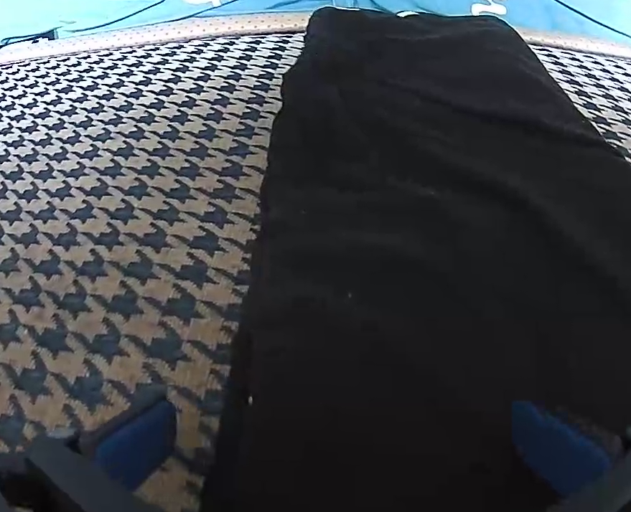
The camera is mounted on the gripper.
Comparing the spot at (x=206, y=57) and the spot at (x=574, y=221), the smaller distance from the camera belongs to the spot at (x=574, y=221).
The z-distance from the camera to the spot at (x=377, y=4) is 0.496 m.
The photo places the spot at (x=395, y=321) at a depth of 0.176 m.
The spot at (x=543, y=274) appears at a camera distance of 0.194 m.
